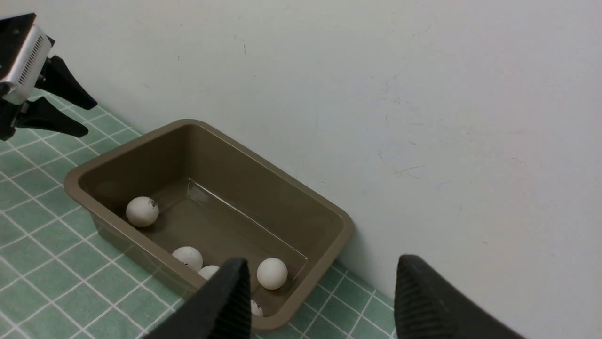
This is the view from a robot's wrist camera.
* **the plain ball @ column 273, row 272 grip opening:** 4.0 cm.
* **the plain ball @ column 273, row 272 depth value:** 55.7 cm.
